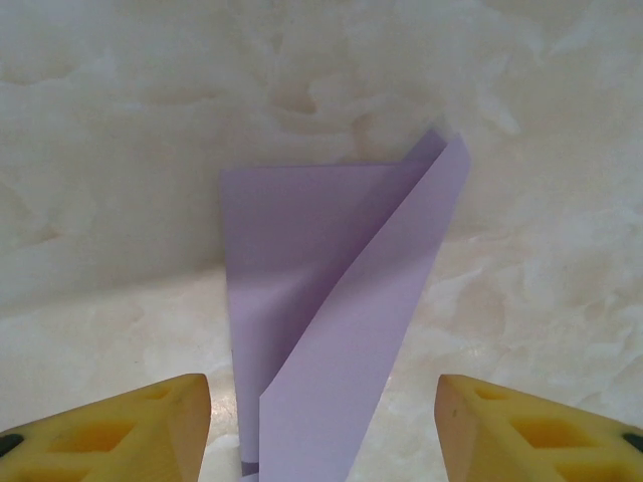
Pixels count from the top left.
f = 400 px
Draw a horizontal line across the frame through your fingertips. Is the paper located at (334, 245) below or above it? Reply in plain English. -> The paper located at (334, 245) appears above the fingertips in the frame.
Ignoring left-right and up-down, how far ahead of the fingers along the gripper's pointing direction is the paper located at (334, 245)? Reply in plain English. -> The forward distance from the fingertips along the gripper's pointing direction to the paper located at (334, 245) is 5.0 centimetres.
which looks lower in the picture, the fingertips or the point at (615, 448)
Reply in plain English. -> In the picture, the point at (615, 448) appears lower than the fingertips.
